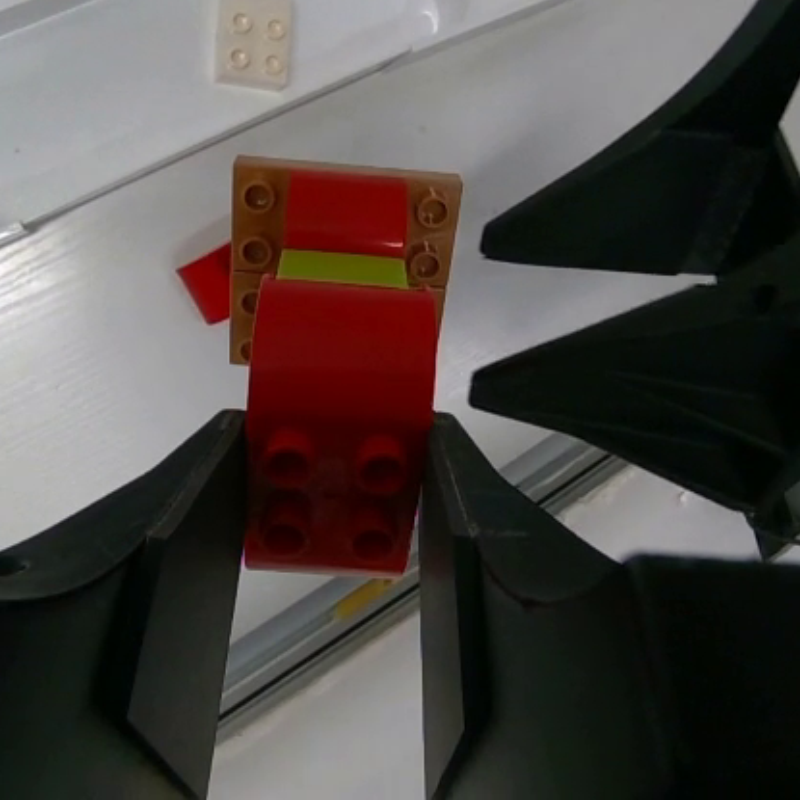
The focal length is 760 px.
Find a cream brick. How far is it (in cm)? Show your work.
Position in the image: (255, 33)
Edge pixels: (217, 33), (290, 38)
Size in pixels = √((290 − 217)² + (38 − 33)²) = 73 px
Physical size ≈ 3.5 cm
Distance from the camera = focal length × physical size / size in pixels = 760 × 3.5 / 73 = 36.4 cm
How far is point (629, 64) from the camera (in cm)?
44.1
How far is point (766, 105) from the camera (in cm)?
20.9
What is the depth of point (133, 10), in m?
0.348
